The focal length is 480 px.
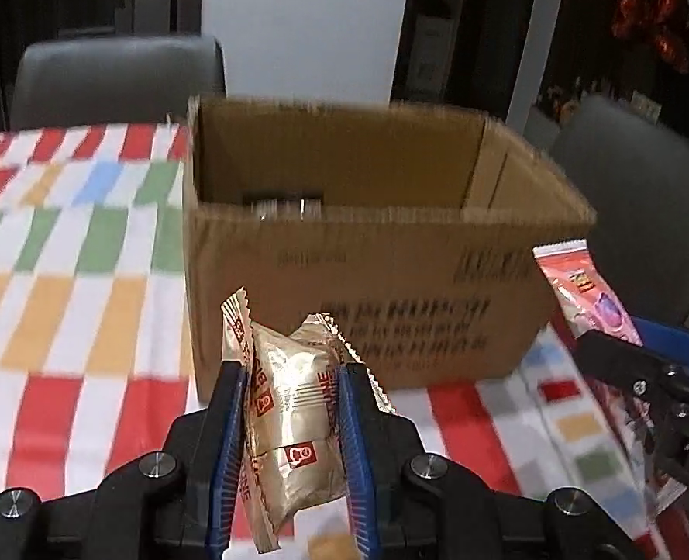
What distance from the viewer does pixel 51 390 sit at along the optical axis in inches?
10.78

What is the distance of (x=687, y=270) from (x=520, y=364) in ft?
1.434

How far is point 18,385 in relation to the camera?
0.268 meters

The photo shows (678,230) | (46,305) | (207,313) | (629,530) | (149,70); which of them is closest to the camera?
(207,313)

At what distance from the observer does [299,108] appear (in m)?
0.319

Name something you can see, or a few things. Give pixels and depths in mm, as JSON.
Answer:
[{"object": "gold foil snack packet", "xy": [294, 420], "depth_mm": 113}, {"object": "pink wrapper", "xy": [581, 294], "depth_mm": 185}, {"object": "open cardboard box", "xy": [376, 271], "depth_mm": 238}]

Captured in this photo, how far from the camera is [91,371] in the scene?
0.960 feet

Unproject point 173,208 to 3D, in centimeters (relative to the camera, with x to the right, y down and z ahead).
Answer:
(-17.5, -7.3, 46.3)

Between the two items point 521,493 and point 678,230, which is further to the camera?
point 678,230

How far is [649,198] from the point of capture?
64.4 cm

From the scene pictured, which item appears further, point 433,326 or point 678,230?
point 678,230

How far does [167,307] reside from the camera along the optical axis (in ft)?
1.166

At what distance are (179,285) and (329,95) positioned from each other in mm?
1176

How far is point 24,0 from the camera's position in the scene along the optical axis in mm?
2344

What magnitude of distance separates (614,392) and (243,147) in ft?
0.919

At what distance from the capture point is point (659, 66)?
2040 mm

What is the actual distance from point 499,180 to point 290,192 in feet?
0.539

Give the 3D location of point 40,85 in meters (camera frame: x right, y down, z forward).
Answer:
(-0.497, -0.321, 0.624)
